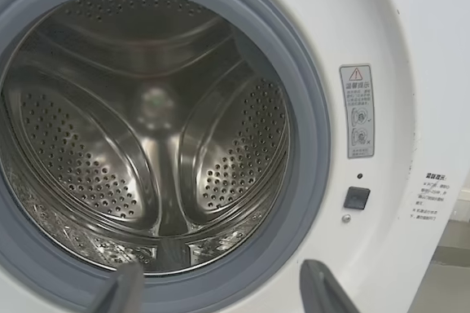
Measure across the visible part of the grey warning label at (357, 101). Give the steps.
Actual size ≈ 8.3 cm
Endpoints: (355, 65), (362, 158)
Size in the image = √((362 − 355)² + (158 − 65)²) = 93 px
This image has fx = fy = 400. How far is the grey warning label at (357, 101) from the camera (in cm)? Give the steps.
Distance = focal length × actual size / size in the image = 400 × 8.3 / 93 = 35.7 cm
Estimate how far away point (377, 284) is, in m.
0.41
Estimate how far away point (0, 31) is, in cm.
28.9
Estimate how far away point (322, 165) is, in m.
0.36
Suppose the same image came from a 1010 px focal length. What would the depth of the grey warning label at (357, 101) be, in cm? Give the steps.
Distance = focal length × actual size / size in the image = 1010 × 8.3 / 93 = 90.1 cm
